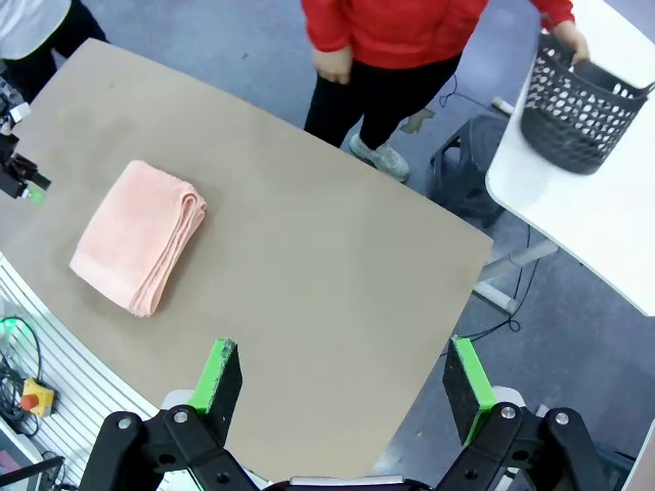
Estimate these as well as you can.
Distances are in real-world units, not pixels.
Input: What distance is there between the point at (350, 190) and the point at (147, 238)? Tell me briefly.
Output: That's roughly 38.4 cm.
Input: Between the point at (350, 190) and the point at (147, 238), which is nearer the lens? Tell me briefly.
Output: the point at (147, 238)
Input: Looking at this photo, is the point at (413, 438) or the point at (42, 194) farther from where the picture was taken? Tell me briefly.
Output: The point at (413, 438) sits farther back.
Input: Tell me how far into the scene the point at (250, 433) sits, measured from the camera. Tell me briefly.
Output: Depth: 58.8 cm.
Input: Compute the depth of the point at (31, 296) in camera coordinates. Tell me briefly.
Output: The point at (31, 296) sits about 75.9 cm away.
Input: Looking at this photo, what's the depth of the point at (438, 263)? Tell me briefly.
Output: Around 67.1 cm.
